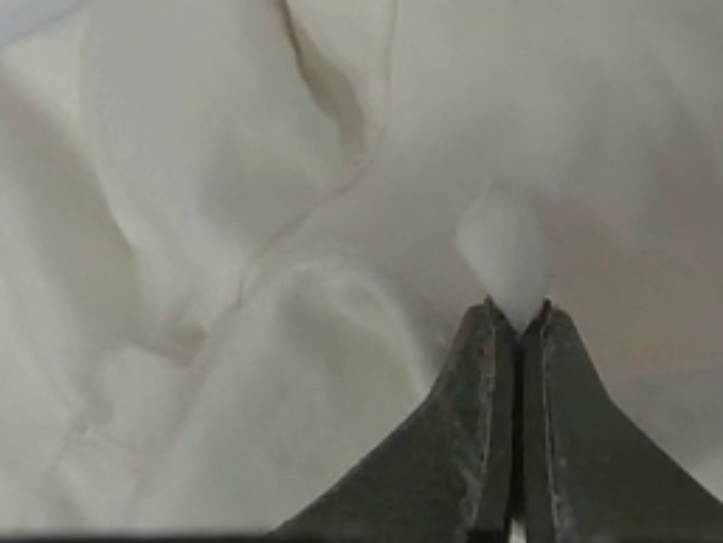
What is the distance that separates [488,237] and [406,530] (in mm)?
74

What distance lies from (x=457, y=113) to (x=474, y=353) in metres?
0.073

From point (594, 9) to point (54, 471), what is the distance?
148 mm

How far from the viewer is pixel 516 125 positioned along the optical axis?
18.4cm

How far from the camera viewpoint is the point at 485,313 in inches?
5.61

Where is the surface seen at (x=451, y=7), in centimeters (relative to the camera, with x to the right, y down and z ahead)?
(1.5, -4.5, 18.6)

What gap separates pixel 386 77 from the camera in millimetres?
199

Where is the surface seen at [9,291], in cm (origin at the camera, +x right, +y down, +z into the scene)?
(-7.4, 0.4, 24.9)

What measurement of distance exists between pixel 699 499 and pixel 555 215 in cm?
10.1

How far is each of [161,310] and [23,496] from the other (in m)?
0.054

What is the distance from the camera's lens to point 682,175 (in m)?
0.179

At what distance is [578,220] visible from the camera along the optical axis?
0.593 feet

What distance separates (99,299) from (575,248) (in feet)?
0.350

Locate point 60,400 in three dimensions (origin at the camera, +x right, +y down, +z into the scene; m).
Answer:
(-0.062, 0.027, 0.247)

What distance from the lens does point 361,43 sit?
7.88 inches

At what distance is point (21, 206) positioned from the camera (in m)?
0.245

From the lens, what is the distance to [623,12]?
6.98 inches

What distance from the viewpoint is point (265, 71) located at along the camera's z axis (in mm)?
206
